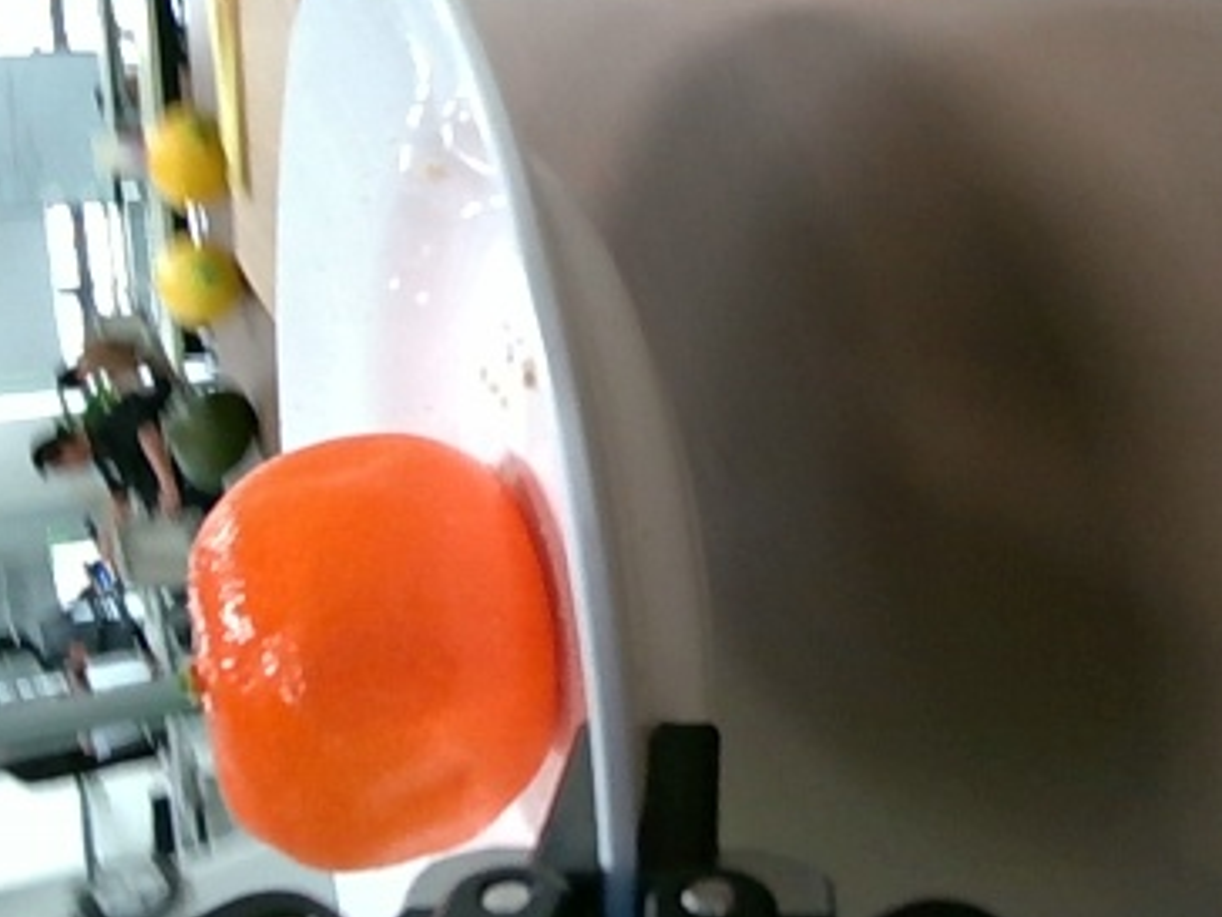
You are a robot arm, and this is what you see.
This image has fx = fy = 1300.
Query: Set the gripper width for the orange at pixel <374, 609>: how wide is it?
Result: approximately 2.1 inches
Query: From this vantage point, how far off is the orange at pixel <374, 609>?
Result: approximately 7.4 inches
